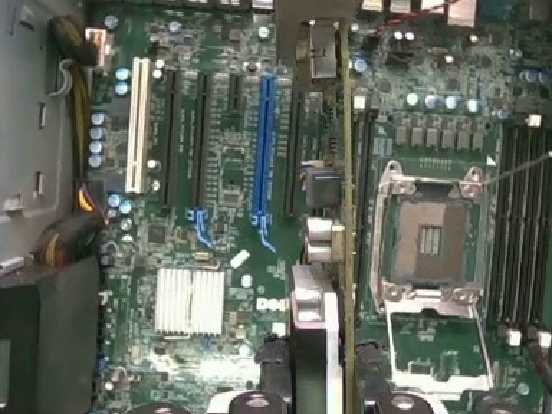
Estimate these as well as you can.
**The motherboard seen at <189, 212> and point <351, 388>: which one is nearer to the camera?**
Point <351, 388> is nearer the lens.

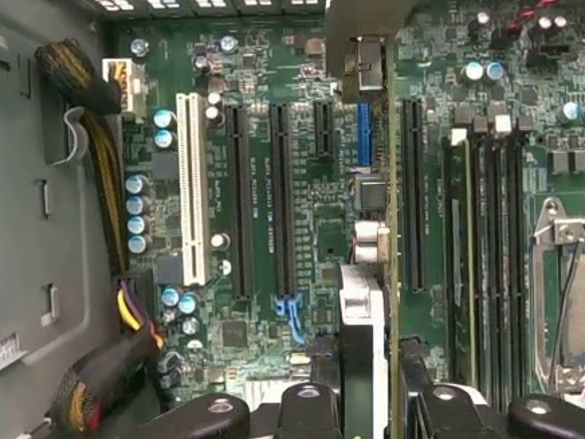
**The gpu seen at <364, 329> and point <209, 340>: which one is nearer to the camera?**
The gpu seen at <364, 329> is nearer the lens.

